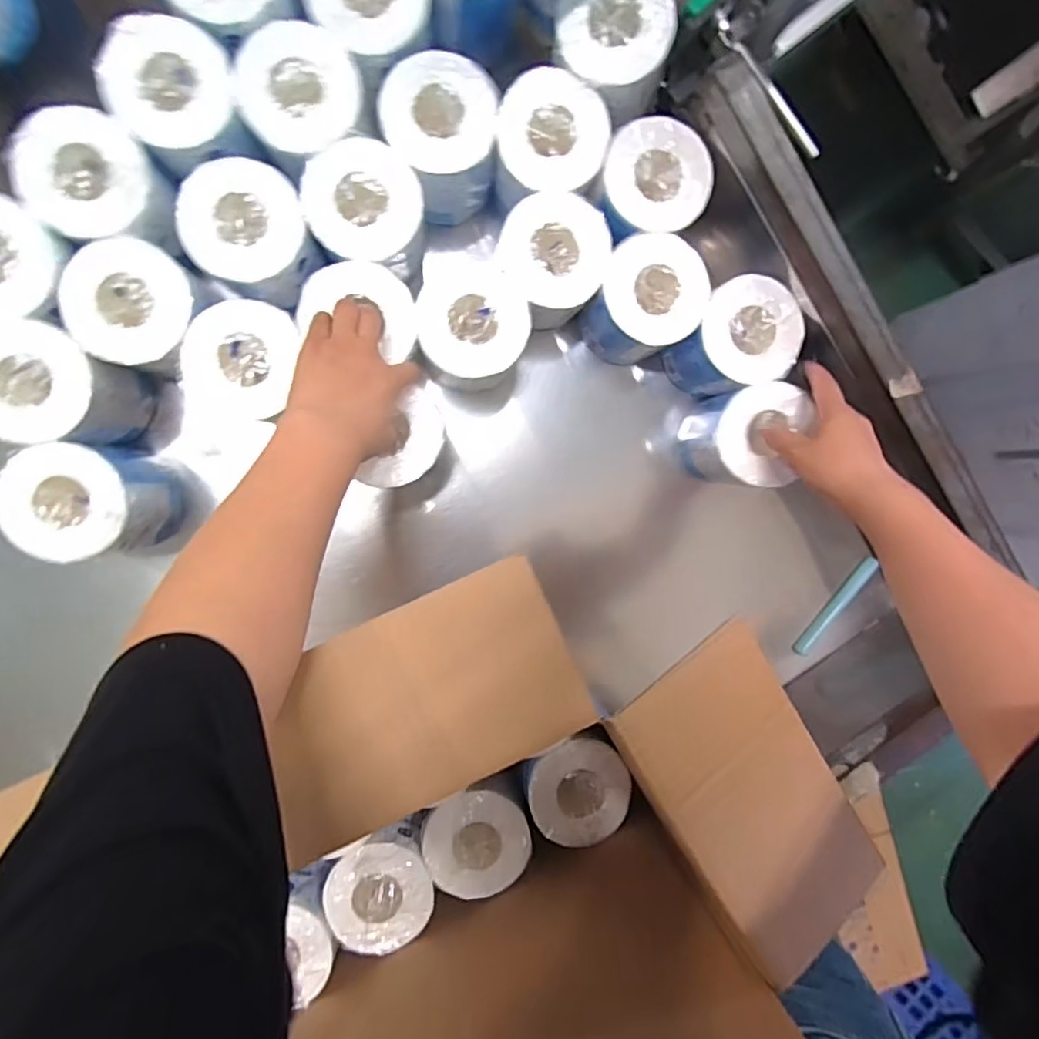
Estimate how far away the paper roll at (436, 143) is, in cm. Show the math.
Edges: (437, 50), (437, 225)
Actual span ≈ 16.1 cm
Span in pixels = 225 - 50 = 175 px
Focal length ≈ 580 px
Distance = focal length · actual span / span in pixels = 580 · 16.1 / 175 = 53.4 cm
